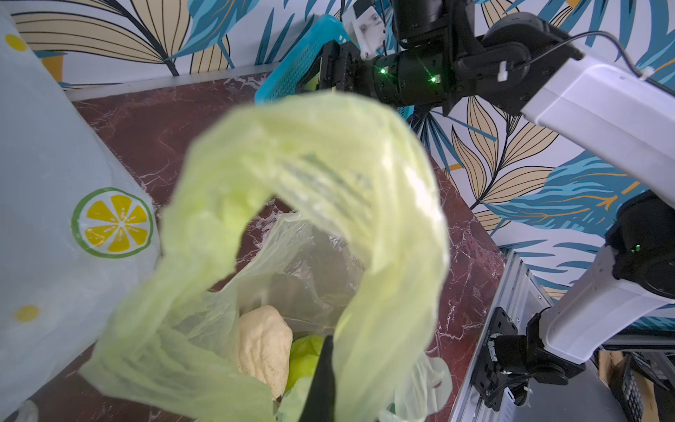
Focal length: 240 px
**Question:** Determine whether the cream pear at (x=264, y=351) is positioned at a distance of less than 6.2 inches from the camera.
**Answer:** no

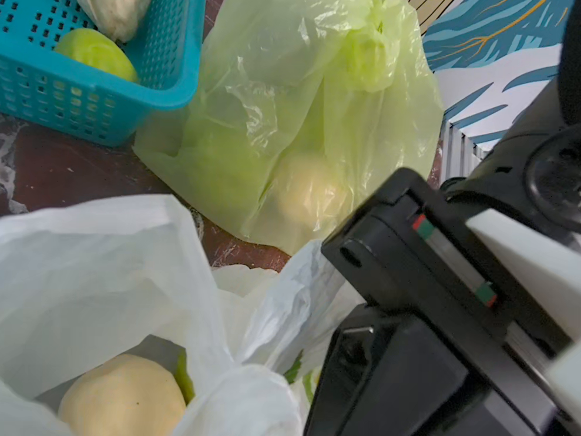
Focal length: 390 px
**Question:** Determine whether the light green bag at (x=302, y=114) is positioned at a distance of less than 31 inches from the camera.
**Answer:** yes

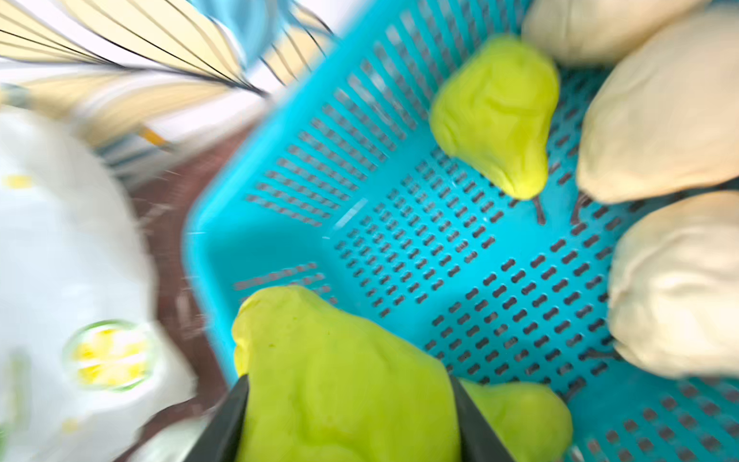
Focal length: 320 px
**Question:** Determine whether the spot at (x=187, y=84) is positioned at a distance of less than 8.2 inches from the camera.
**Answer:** no

